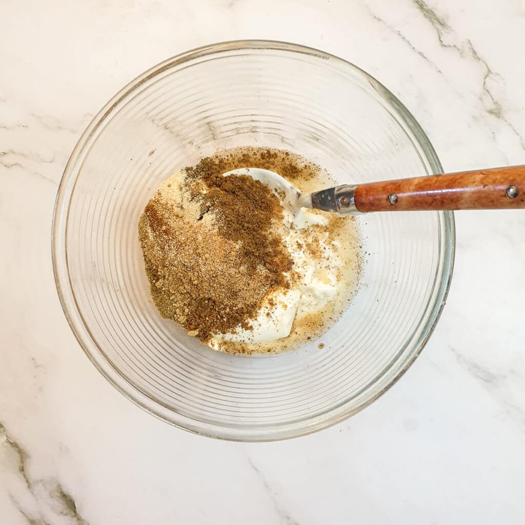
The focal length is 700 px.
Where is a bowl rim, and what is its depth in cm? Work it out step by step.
Location: (69, 294)
Opposite edges: (66, 316), (438, 159)
Size in the image = √((438 − 66)² + (316 − 159)²) = 404 px
Actual size ≈ 17.3 cm
Depth = focal length × actual size / size in the image = 700 × 17.3 / 404 = 30.0 cm
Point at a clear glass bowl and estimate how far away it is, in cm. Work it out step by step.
Location: (194, 132)
Opposite edges: (213, 47), (282, 438)
Size in the image = √((282 − 213)² + (438 − 47)²) = 397 px
Actual size ≈ 17.9 cm
Depth = focal length × actual size / size in the image = 700 × 17.9 / 397 = 31.6 cm
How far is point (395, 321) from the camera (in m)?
0.318
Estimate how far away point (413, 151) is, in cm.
31.0
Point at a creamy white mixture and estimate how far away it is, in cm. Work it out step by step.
Location: (305, 266)
Opposite edges: (279, 338), (296, 190)
Size in the image = √((296 − 279)² + (338 − 190)²) = 149 px
Actual size ≈ 6.7 cm
Depth = focal length × actual size / size in the image = 700 × 6.7 / 149 = 31.5 cm
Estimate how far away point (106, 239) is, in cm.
31.5
